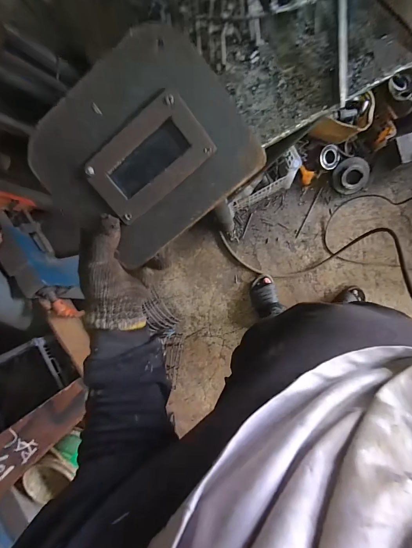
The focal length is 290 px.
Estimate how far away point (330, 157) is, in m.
1.118
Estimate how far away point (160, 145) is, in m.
0.317
